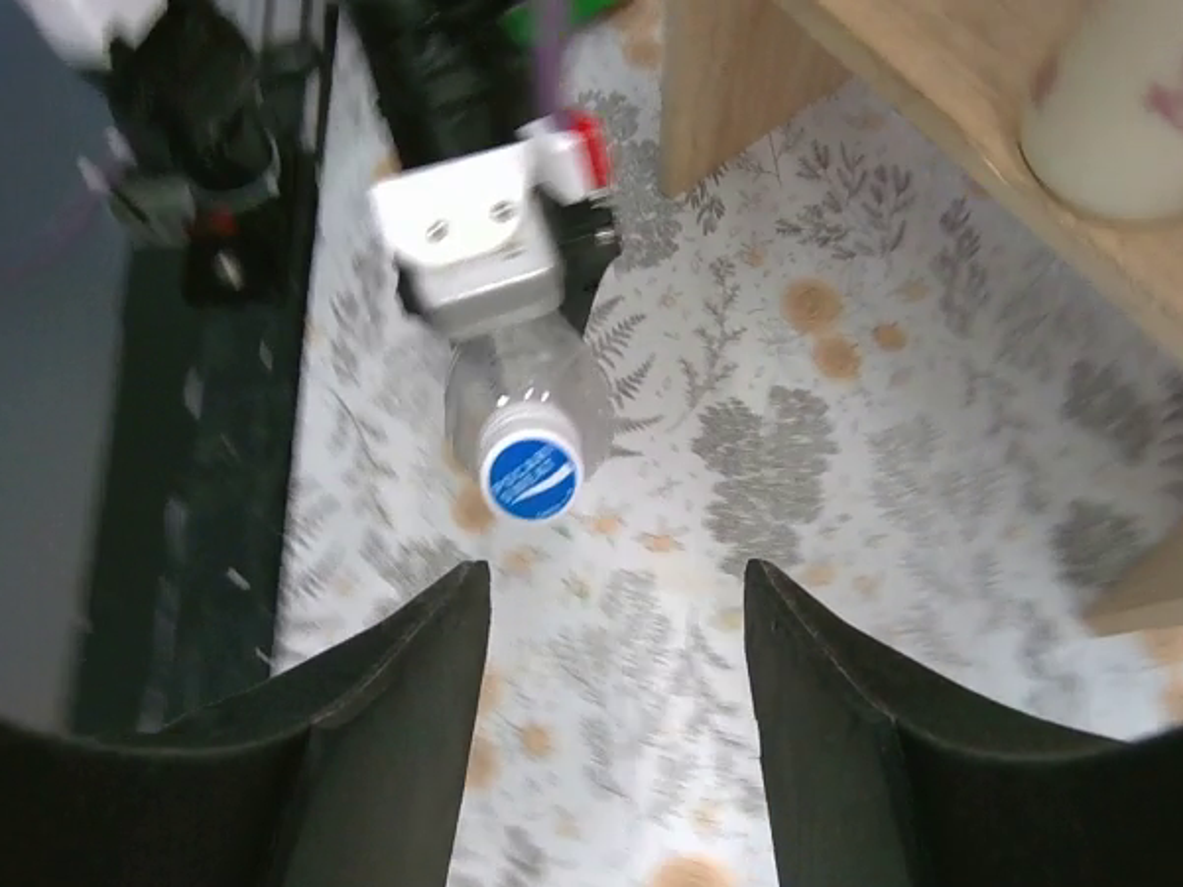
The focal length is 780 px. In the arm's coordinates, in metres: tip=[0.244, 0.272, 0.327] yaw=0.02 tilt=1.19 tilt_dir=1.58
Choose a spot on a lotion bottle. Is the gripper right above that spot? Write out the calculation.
Lotion bottle: at (1156, 99)
Spot straight below the gripper: (617, 682)
Gap right in the image ≈ 0.164 m
Gap up in the image ≈ 0.156 m
Image right, in the arm's axes = (cos(yaw), sin(yaw)) = (cos(0.02), sin(0.02)) = (1.000, 0.020)
Image up, in the arm's axes = (-sin(yaw), cos(yaw)) = (-0.020, 1.000)
Move = gap right × image right + gap up × image up = 0.164 × (1.000, 0.020) + 0.156 × (-0.020, 1.000) = (0.161, 0.159) m
New position = tip + move = (0.244, 0.272) + (0.161, 0.159) = (0.405, 0.431) m
Length of the move = √(0.161² + 0.159²) = 0.226 m
Lined up (within 0.02 m)? 0.226 ≥ 0.02, so no
